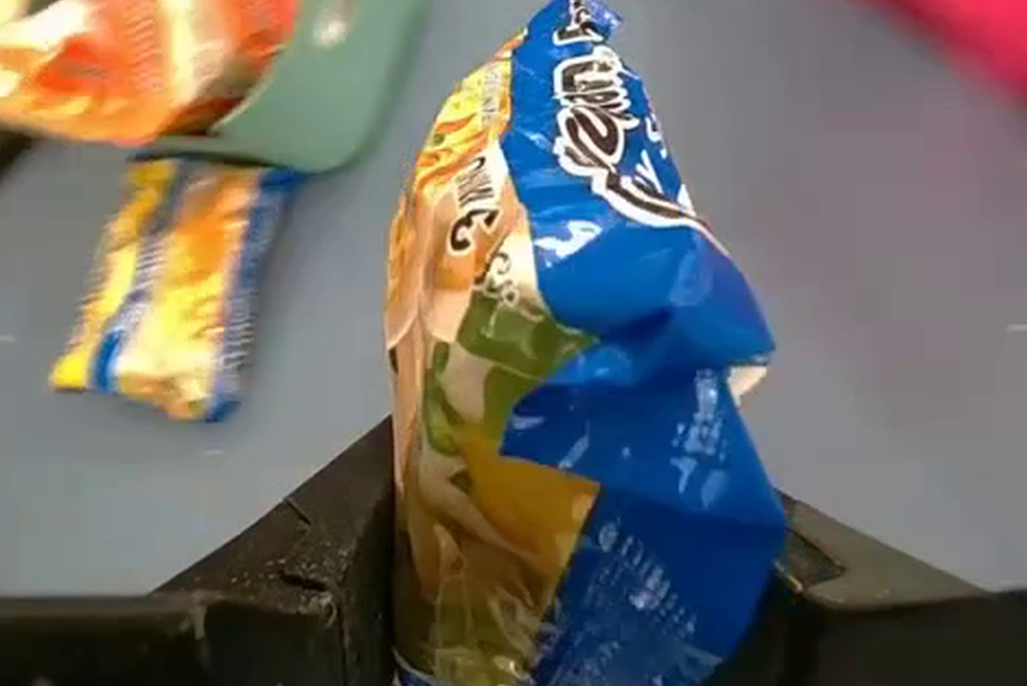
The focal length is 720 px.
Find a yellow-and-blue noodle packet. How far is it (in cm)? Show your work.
Pixel: (165, 332)
Endpoints: (141, 403), (208, 162)
Size in the image = √((208 − 141)² + (403 − 162)²) = 250 px
Actual size ≈ 11.9 cm
Depth = focal length × actual size ÷ size in the image = 720 × 11.9 ÷ 250 = 34.3 cm
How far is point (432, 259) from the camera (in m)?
0.070
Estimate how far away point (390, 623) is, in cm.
8.1
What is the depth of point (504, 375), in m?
0.063
